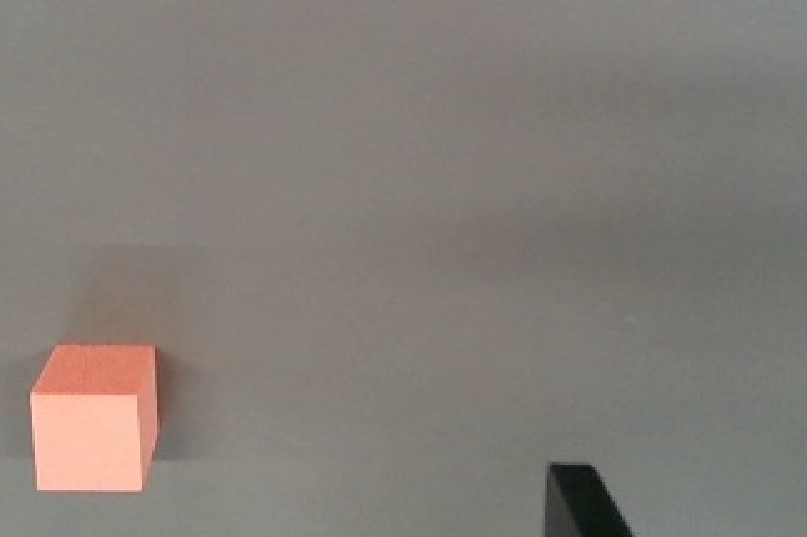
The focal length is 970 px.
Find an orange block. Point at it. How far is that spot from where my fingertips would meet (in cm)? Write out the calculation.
Where the fingertips would meet: pixel (270, 480), depth: about 16.4 cm
Orange block: pixel (96, 423), depth: about 54.2 cm
Ahead = object depth - fingertip depth = 54.2 - 16.4 = 37.8 cm
Right of the fingertips: about -12.3 cm
Down from the fingertips: about 10.6 cm
Straight-line distance = sqrt(ahead^2 + right^2 + down^2) = sqrt(37.8^2 + (-12.3)^2 + 10.6^2) = 41.1 cm
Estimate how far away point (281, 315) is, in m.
0.587
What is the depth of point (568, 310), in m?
0.591
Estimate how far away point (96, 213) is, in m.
0.567
